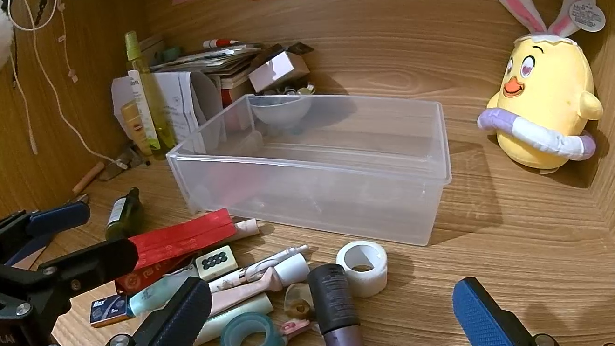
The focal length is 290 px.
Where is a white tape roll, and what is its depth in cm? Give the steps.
Location: (360, 253)
Edges: (353, 241), (378, 292)
Size in the image = sqrt((378 - 353)**2 + (292 - 241)**2) = 57 px
Physical size ~ 4.3 cm
Depth = focal length * physical size / size in the image = 290 * 4.3 / 57 = 21.9 cm
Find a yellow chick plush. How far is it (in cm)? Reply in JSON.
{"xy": [541, 108], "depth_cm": 24.1}
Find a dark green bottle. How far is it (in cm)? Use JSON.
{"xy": [127, 215], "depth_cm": 25.2}
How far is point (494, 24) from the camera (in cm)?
31.3
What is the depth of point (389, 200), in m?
0.219
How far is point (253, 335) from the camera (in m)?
0.185
